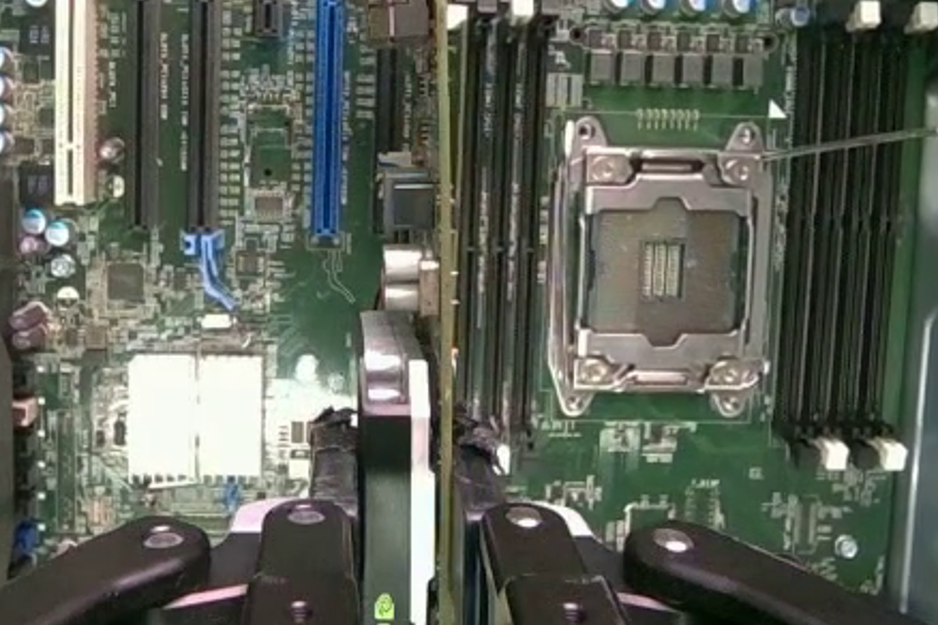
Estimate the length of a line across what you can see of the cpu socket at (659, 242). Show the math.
True span ≈ 8.4 cm
Edge pixels: (656, 393), (662, 151)
Apparent span = √((662 − 656)² + (393 − 151)²) = 242 px
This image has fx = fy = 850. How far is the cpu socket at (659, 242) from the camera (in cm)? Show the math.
Distance from the camera = focal length × true span ÷ apparent span = 850 × 8.4 ÷ 242 = 29.5 cm
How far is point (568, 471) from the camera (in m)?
0.297
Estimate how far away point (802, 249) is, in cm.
29.0
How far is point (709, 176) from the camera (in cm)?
28.8
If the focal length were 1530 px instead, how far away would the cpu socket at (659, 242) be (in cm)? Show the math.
Distance from the camera = focal length × true span ÷ apparent span = 1530 × 8.4 ÷ 242 = 53.1 cm
